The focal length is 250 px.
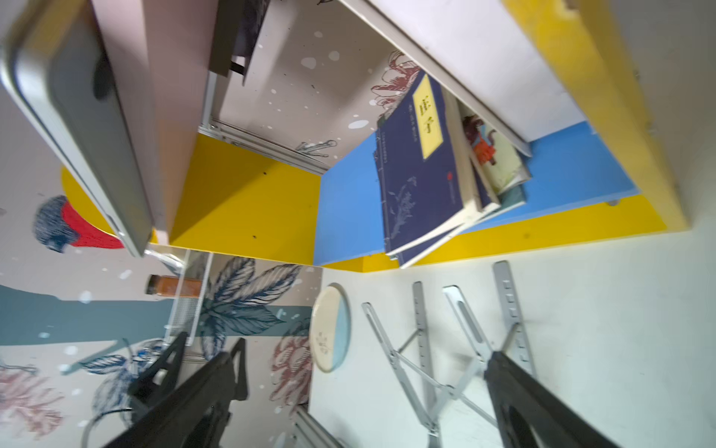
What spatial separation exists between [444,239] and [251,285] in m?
0.672

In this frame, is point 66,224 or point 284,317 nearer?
point 66,224

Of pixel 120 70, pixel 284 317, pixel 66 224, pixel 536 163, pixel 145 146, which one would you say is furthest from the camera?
pixel 284 317

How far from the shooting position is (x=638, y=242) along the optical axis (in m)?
0.253

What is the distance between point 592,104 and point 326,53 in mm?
553

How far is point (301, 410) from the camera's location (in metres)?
0.745

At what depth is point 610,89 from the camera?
0.300 ft

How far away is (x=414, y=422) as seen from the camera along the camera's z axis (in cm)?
42.0

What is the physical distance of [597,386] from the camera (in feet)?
0.839

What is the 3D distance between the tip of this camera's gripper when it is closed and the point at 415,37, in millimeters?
146

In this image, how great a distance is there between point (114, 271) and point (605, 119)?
0.847 metres

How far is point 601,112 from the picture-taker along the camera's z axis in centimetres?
10.3

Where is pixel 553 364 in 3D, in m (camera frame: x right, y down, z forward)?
(0.223, 0.154, 0.288)

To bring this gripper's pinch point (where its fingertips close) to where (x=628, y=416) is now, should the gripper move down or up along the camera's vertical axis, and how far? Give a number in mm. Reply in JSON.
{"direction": "down", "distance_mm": 120}

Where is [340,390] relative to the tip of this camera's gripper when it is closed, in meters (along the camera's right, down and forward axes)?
(-0.047, 0.330, 0.513)

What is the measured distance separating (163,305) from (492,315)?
2.414 feet

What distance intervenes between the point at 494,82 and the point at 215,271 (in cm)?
77.3

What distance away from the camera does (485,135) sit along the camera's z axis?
0.798 ft

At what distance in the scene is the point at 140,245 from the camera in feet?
0.842

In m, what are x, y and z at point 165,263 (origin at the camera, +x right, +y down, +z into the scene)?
(-0.447, 0.089, 0.578)

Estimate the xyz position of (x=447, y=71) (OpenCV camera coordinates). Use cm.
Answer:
(5.3, -8.3, 14.9)

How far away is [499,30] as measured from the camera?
0.405 feet

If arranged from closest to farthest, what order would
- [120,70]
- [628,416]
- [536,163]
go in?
[120,70], [536,163], [628,416]

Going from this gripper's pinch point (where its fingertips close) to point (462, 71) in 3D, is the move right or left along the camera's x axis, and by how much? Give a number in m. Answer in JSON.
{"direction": "right", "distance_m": 0.059}

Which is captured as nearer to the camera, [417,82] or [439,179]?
[439,179]

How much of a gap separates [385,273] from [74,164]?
50.1cm

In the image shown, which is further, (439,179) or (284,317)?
(284,317)
